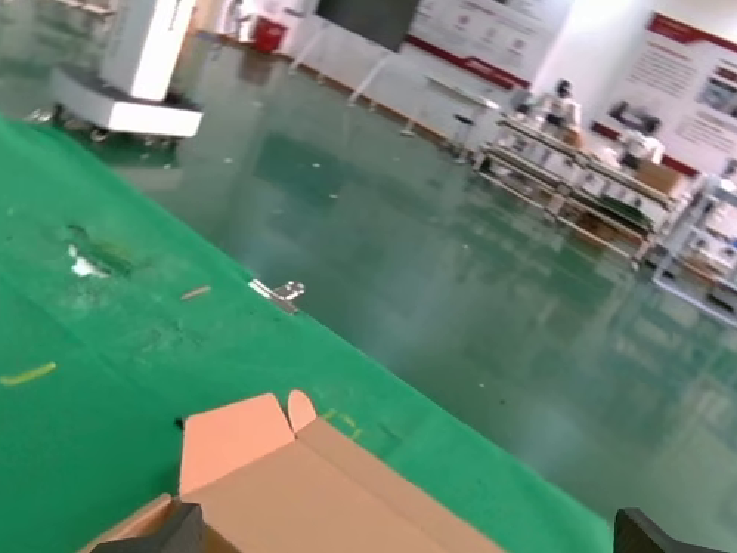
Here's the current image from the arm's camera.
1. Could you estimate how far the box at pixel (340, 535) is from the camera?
Looks like 430 millimetres.
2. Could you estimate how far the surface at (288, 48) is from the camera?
Looks like 7102 millimetres.
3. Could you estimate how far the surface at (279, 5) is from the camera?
Looks like 6998 millimetres.
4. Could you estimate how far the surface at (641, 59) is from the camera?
Looks like 5831 millimetres.
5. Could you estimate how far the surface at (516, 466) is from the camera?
Looks like 642 millimetres.
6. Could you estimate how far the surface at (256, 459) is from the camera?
Looks like 456 millimetres.
